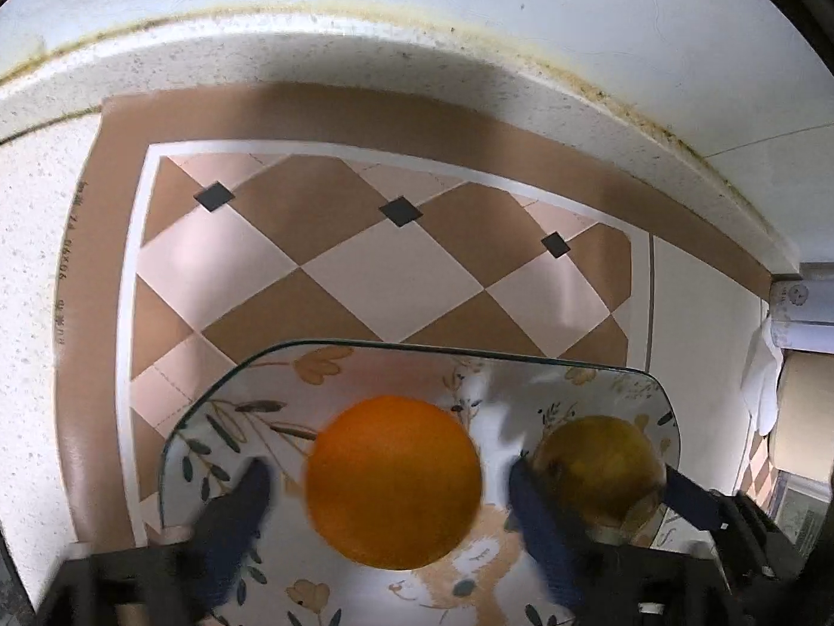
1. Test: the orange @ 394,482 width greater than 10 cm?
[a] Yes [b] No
b
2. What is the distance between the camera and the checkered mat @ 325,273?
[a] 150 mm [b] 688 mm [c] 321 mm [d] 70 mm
a
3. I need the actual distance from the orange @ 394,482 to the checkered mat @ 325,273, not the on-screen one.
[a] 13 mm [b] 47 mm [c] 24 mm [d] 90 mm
d
